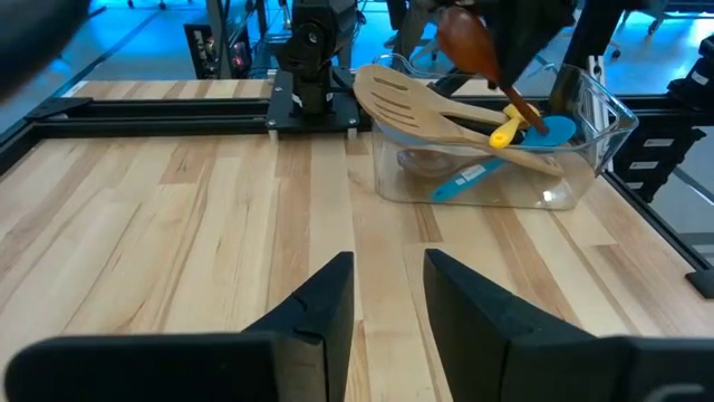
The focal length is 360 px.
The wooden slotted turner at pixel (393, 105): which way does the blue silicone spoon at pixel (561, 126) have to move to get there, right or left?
Left
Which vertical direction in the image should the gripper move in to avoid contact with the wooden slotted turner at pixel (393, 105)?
Down
